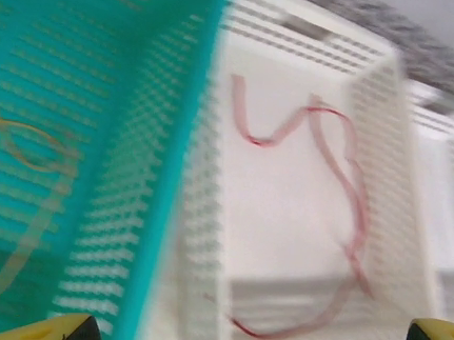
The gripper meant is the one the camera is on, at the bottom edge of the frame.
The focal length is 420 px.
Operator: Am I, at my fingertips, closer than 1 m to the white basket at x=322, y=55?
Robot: Yep.
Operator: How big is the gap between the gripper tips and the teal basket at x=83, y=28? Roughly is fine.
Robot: Approximately 13 in.
